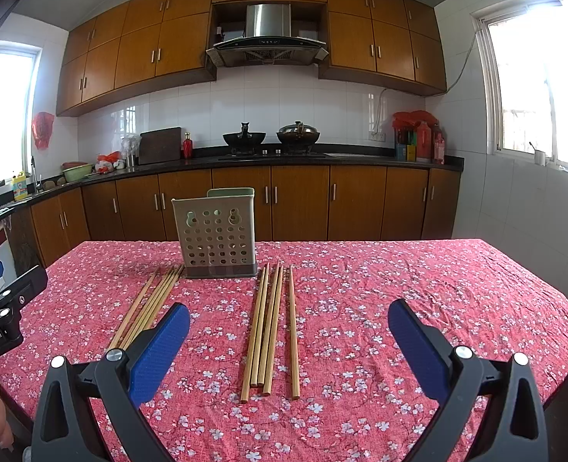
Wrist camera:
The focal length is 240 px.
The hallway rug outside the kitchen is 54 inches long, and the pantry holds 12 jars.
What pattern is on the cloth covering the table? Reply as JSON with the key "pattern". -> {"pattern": "floral"}
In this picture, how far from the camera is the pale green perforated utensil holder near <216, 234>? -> approx. 0.379 m
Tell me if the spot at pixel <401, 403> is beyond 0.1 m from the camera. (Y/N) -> Y
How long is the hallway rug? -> 54 inches
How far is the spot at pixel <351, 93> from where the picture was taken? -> approx. 1.853 m
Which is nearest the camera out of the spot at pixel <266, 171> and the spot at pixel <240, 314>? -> the spot at pixel <240, 314>
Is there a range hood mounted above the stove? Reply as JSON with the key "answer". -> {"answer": "yes"}
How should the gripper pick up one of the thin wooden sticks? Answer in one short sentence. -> Close the fingers gently across the middle of a single stick, keeping clear of its neighbours.
